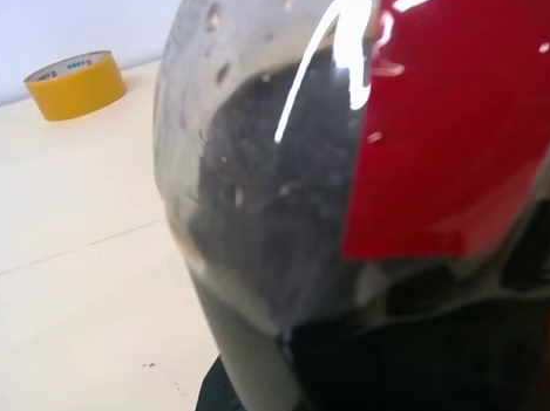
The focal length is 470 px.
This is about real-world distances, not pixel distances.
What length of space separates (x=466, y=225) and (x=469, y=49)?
35mm

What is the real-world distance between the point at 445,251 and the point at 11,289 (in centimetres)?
22.3

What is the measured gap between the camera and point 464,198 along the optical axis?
8.5 cm

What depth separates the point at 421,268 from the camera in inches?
3.20

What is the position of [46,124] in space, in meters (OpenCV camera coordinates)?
(-0.214, -0.075, 0.456)

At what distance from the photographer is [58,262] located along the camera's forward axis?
244 mm

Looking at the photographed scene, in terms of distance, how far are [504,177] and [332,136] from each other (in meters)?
0.035

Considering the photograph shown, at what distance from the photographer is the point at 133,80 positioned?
0.516 metres

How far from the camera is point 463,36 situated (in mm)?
91

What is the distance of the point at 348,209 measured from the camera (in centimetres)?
8.7

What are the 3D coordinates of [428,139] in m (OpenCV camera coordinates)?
(0.029, -0.012, 0.086)

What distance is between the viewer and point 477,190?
0.283 feet

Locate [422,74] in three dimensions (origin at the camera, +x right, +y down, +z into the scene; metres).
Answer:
(0.029, -0.025, 0.090)

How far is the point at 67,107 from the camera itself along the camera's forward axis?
0.447 m

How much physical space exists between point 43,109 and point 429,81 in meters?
0.443

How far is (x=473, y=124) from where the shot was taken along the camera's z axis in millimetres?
87
